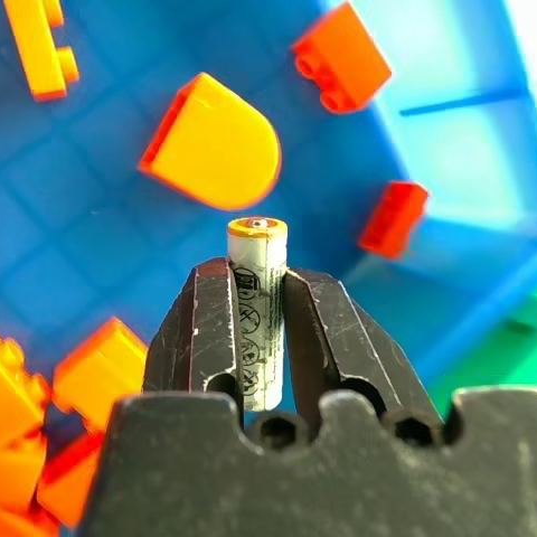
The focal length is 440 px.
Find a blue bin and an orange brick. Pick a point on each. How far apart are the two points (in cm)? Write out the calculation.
Blue bin: at (65, 241), depth ~ 15.0 cm
Orange brick: at (102, 371), depth ~ 14.5 cm
Offset across the image ~ 4.6 cm
Depth offset = 15.0 - 14.5 = 0.5 cm
Distance = sqrt(offset across the image**2 + depth offset**2) = sqrt(4.6**2 + 0.5**2) = 4.6 cm
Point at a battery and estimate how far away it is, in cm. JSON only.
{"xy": [256, 237], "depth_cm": 10.0}
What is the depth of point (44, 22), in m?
0.12
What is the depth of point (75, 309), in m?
0.15
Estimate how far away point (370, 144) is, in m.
0.18
